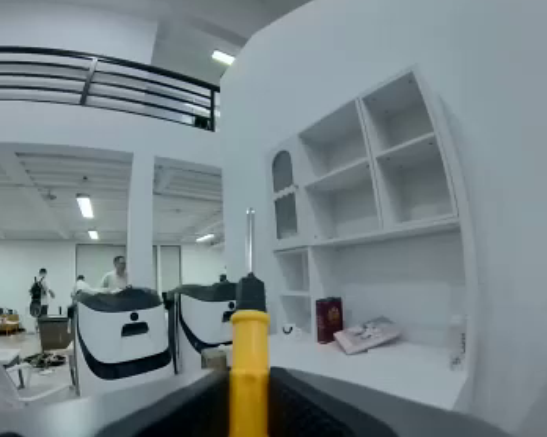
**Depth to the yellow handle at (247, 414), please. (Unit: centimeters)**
Around 8.5 centimeters.

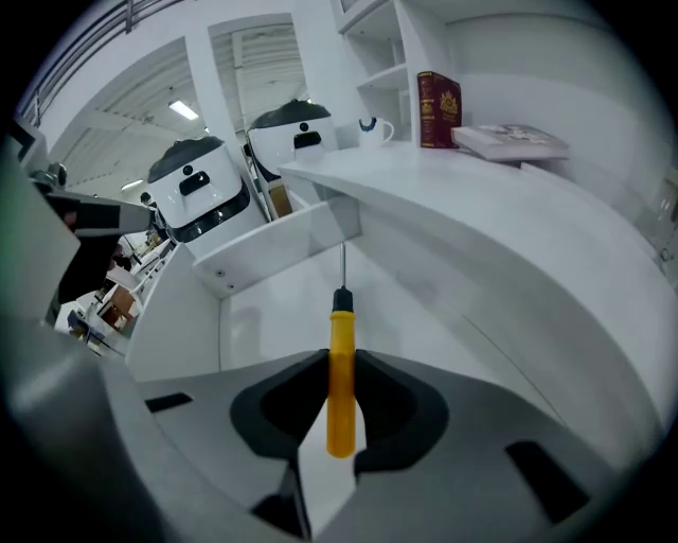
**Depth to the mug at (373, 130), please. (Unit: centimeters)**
Around 38.6 centimeters.

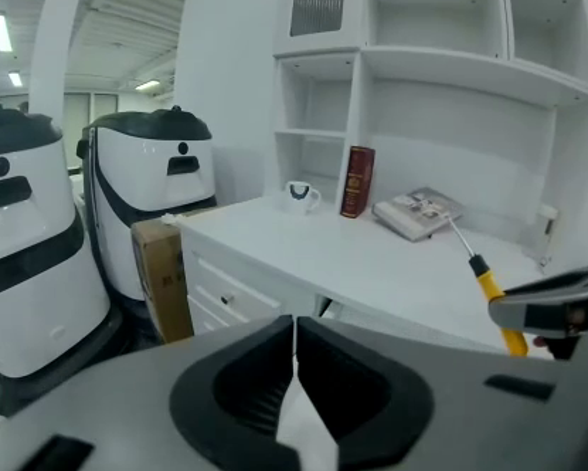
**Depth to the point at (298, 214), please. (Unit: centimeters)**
Around 64.3 centimeters.

